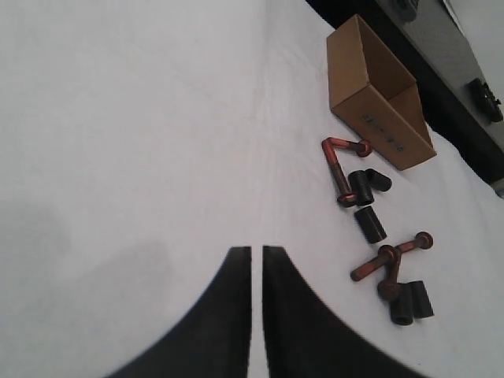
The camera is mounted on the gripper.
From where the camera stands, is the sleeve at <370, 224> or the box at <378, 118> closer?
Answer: The sleeve is nearer.
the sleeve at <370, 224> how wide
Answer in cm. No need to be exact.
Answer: I'd say 2 cm.
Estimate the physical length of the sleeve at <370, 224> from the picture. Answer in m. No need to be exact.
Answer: Around 0.04 m long.
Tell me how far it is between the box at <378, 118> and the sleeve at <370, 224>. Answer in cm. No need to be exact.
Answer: Just about 14 cm.
